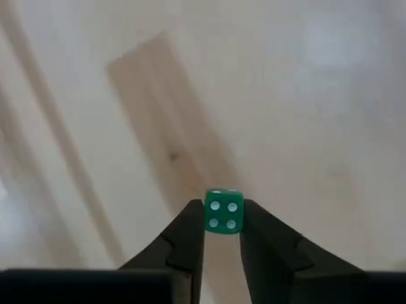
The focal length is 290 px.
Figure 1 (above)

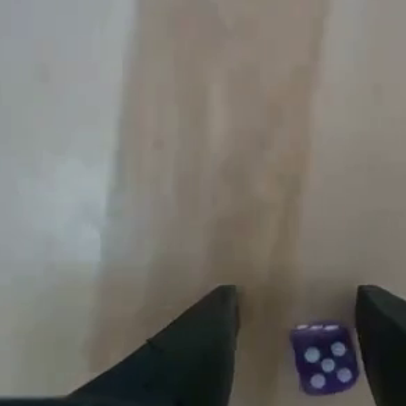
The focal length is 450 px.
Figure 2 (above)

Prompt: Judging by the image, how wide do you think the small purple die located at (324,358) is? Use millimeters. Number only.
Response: 14

